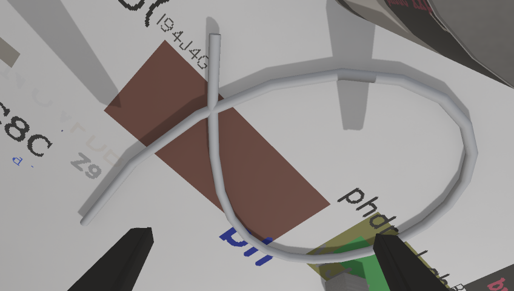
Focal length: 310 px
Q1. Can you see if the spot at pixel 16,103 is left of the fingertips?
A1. Yep

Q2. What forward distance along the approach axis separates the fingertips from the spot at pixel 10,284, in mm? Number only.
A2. 49

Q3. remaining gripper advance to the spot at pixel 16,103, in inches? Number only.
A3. 1.7

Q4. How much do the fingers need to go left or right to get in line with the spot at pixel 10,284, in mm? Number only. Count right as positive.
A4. -185

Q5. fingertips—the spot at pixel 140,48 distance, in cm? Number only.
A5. 10.1

